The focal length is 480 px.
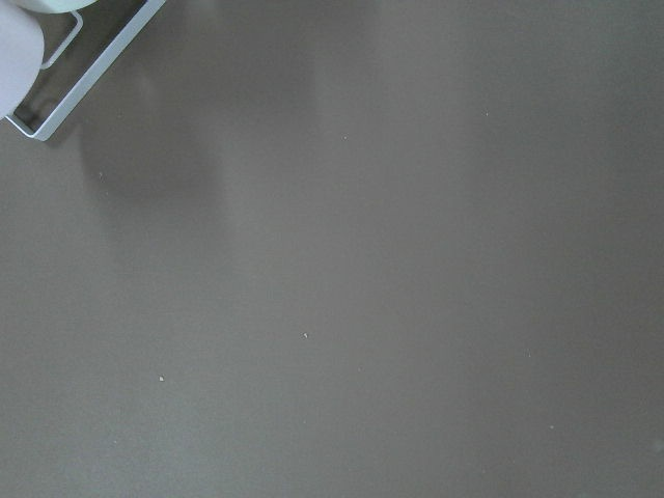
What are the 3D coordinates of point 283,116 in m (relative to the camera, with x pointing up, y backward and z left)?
(0.095, -0.338, 0.034)

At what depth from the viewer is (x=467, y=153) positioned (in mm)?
337

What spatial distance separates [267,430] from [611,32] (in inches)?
14.52

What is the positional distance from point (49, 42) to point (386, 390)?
0.340 metres

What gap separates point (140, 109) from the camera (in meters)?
0.340

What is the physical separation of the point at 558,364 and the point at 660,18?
0.822 ft

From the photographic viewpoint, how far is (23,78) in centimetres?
24.4

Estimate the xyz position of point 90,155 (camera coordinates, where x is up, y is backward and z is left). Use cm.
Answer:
(6.9, -34.2, 17.2)

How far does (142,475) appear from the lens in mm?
351

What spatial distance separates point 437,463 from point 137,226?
0.273 metres

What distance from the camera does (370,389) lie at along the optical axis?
13.61 inches

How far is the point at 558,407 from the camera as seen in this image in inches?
13.51

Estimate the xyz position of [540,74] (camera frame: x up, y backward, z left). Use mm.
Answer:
(123, -333, -143)

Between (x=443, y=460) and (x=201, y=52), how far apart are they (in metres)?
0.336

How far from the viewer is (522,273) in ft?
1.115

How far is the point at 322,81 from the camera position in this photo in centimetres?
33.7

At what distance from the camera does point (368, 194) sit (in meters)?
0.340

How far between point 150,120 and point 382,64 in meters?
0.167
